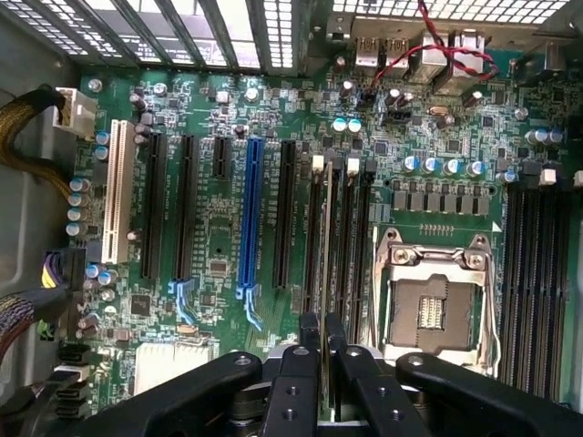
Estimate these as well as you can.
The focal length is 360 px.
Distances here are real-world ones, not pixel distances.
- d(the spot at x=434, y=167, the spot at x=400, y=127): 33 millimetres
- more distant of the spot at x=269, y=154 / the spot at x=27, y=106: The spot at x=269, y=154
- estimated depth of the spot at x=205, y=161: 225 millimetres
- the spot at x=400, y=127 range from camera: 224 millimetres
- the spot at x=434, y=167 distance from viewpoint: 216 millimetres
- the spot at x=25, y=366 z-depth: 210 millimetres
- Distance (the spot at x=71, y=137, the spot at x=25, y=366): 141 millimetres
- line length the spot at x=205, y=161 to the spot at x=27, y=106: 93 millimetres
